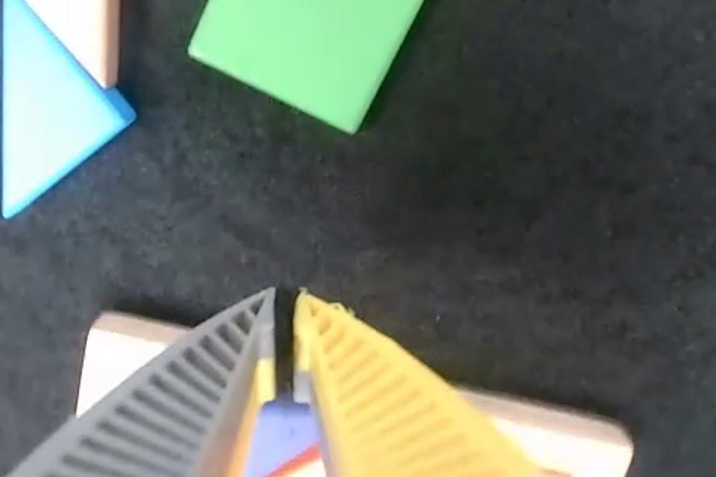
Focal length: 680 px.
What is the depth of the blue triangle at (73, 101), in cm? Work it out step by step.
Actual span ≈ 2.1 cm
Opposite edges: (2, 101), (127, 101)
Span in pixels = 127 - 2 = 125 px
Depth = focal length * actual span / span in pixels = 680 * 2.1 / 125 = 11.4 cm
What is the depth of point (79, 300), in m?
0.137
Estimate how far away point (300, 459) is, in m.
0.142
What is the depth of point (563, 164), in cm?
12.1
